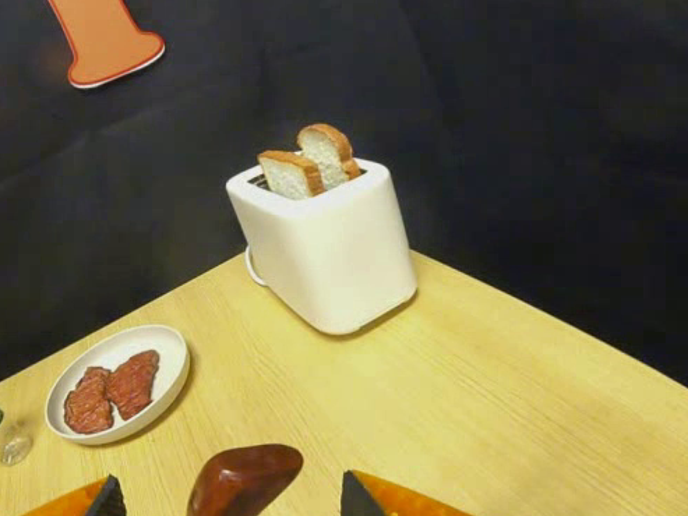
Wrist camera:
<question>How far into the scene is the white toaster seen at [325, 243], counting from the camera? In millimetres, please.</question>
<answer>394 millimeters, roughly.</answer>
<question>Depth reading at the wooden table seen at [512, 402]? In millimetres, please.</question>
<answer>It's 323 millimeters away.</answer>
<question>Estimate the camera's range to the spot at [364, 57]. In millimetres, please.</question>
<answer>About 736 millimeters.</answer>
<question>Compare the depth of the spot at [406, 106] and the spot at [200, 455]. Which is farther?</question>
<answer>The farther one is the spot at [406, 106].</answer>
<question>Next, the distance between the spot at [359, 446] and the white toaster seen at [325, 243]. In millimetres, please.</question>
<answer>Close to 196 millimeters.</answer>
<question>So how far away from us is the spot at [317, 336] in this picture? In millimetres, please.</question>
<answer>That's 469 millimeters.</answer>
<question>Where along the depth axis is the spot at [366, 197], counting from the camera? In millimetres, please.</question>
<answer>Looks like 395 millimeters.</answer>
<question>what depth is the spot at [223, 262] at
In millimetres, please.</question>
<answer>Maybe 722 millimeters.</answer>
